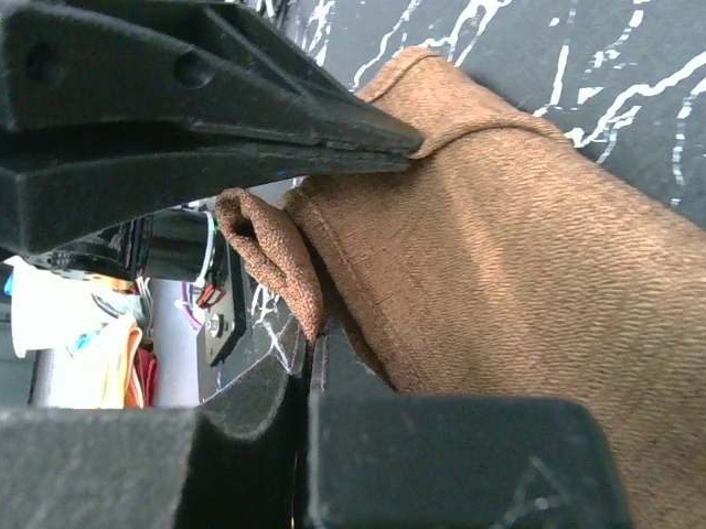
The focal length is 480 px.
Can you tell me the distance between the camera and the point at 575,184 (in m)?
0.117

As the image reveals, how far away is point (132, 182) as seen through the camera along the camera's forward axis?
11.9 cm

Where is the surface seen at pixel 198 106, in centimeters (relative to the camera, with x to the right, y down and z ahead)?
(-3.9, -4.0, 11.9)

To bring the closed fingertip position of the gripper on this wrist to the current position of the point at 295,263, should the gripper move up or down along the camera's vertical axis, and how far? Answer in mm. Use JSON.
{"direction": "up", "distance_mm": 19}

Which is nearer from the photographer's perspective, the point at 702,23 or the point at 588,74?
the point at 702,23

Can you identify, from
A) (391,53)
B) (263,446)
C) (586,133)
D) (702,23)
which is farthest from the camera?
(391,53)

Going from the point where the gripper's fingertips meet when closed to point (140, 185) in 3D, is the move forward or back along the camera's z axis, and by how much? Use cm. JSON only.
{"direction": "back", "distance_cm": 2.8}

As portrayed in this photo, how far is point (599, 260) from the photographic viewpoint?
0.109 meters

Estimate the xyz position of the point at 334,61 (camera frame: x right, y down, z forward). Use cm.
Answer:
(-1.1, -11.6, 27.4)

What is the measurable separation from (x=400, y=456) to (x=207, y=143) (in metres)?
0.117

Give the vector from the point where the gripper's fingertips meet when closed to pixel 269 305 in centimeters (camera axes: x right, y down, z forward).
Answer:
(-4.2, 0.8, 15.8)

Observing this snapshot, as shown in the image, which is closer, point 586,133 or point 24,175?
point 24,175

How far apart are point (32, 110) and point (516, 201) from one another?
11.4 cm

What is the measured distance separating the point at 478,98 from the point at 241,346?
263 mm

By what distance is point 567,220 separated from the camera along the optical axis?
4.58 inches

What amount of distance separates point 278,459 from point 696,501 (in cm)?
8.9

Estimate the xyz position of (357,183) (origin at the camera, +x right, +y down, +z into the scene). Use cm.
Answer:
(0.2, -3.0, 17.9)

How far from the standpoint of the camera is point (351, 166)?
0.153 m

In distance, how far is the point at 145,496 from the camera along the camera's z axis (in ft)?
0.096

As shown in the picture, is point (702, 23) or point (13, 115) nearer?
point (13, 115)

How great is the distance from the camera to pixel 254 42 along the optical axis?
0.164 metres

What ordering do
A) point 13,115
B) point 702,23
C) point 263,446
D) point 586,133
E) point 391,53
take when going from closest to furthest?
point 263,446 < point 13,115 < point 702,23 < point 586,133 < point 391,53

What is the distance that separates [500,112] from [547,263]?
0.049 meters

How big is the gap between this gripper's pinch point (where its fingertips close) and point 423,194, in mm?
56

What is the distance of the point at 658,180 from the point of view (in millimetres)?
114

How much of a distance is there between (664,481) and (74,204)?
0.140 metres

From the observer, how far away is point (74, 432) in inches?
1.24
